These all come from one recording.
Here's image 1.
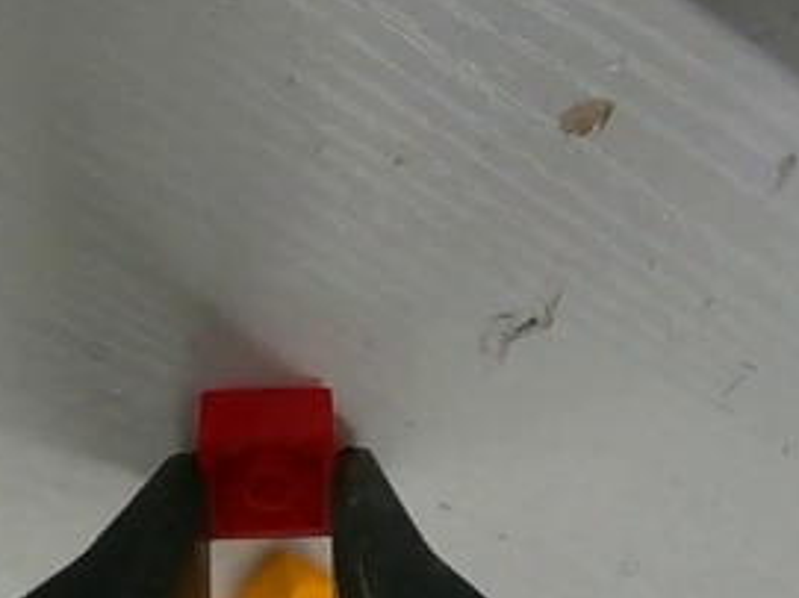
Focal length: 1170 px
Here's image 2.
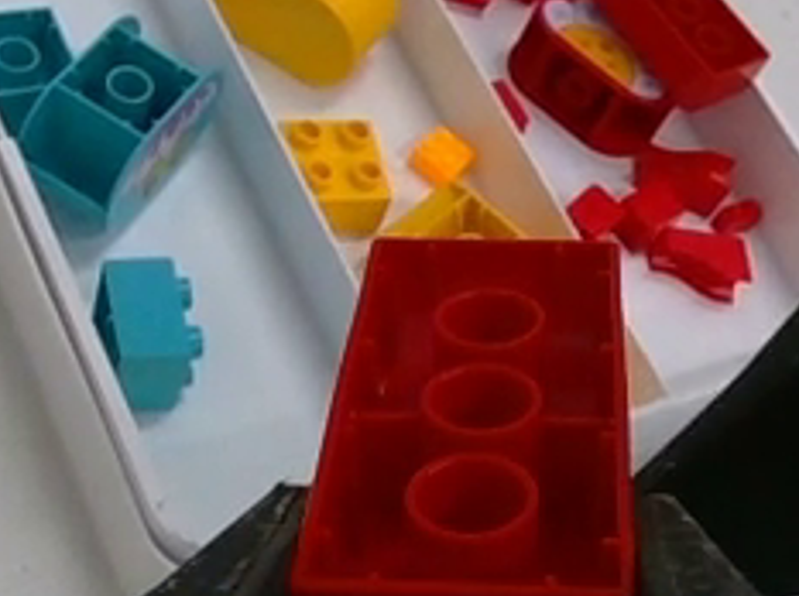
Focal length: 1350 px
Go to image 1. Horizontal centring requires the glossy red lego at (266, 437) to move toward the right.
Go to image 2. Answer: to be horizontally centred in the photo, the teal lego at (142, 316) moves right.
